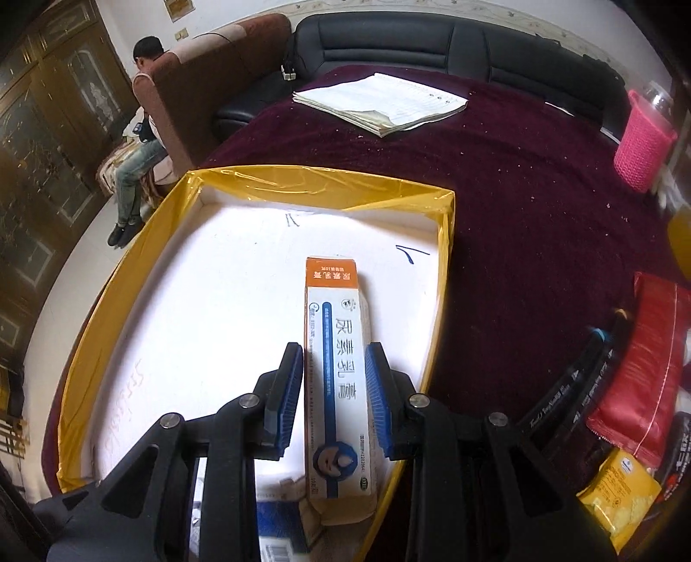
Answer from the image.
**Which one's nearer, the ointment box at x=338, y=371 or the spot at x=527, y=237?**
ointment box at x=338, y=371

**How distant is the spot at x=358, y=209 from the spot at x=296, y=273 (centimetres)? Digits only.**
6.1

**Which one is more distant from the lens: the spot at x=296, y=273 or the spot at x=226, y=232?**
spot at x=226, y=232

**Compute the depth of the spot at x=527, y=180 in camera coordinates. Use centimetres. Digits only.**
19.0

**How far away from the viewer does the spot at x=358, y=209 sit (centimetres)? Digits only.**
17.7

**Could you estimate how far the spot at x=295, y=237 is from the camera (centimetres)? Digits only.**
18.9

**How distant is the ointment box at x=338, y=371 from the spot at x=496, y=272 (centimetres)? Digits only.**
12.2

